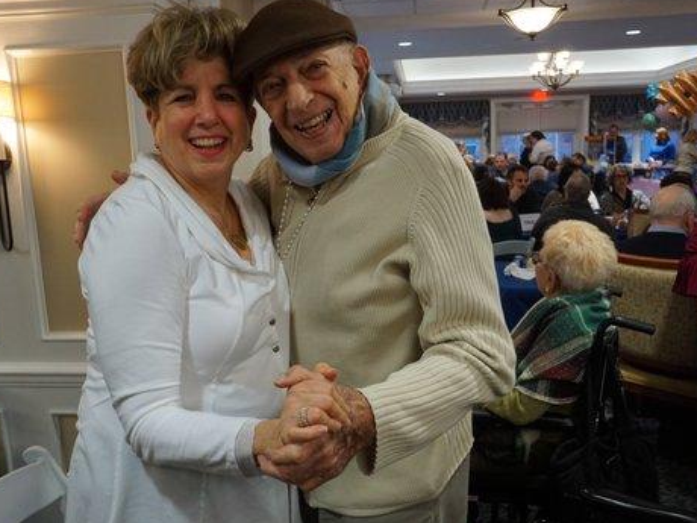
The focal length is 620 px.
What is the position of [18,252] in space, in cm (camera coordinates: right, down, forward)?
(-117, -3, 222)

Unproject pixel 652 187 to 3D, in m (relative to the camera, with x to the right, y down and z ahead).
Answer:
(3.87, -0.95, 7.78)

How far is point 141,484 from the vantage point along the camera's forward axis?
0.97m

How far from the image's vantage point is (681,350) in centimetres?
280

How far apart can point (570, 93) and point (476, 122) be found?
2277 millimetres

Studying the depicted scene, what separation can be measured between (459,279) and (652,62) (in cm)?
1435

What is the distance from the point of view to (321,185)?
1071 millimetres

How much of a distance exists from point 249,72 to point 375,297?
40 cm

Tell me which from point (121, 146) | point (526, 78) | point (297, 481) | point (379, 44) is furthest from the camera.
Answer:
point (526, 78)

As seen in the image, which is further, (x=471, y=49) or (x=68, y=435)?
(x=471, y=49)

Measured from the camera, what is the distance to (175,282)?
2.91ft

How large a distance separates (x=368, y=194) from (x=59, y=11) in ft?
5.22

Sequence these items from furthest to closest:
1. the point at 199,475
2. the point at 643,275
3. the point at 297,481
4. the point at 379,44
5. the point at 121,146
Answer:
the point at 379,44
the point at 643,275
the point at 121,146
the point at 199,475
the point at 297,481

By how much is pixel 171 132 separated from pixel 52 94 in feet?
4.51

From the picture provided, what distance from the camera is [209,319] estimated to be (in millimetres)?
919

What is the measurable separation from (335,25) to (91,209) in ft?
2.13

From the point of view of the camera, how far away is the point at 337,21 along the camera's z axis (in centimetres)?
97

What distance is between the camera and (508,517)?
8.28 ft

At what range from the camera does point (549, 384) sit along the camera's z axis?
1.86m

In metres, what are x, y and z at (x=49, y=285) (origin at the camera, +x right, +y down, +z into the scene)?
(-1.08, 0.09, 2.25)

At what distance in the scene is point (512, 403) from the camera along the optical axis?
1.87m

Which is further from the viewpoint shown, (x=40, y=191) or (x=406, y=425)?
(x=40, y=191)

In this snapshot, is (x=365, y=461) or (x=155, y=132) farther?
(x=155, y=132)
